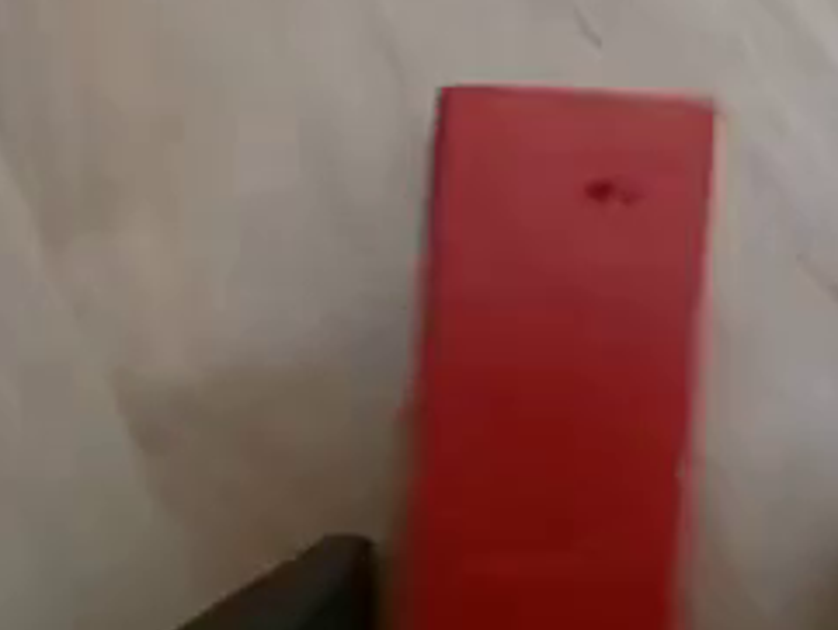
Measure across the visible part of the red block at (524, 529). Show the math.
Real span ≈ 2.2 cm
Endpoints: (409, 522), (679, 540)
Span in pixels = √((679 - 409)² + (540 - 522)²) = 271 px
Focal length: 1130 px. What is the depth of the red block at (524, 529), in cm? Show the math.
Depth = focal length × real span / span in pixels = 1130 × 2.2 / 271 = 9.2 cm
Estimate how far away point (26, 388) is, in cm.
11.2
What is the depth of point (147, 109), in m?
0.113
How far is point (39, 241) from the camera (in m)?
0.113
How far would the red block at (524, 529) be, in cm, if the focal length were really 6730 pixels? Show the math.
Depth = focal length × real span / span in pixels = 6730 × 2.2 / 271 = 54.6 cm
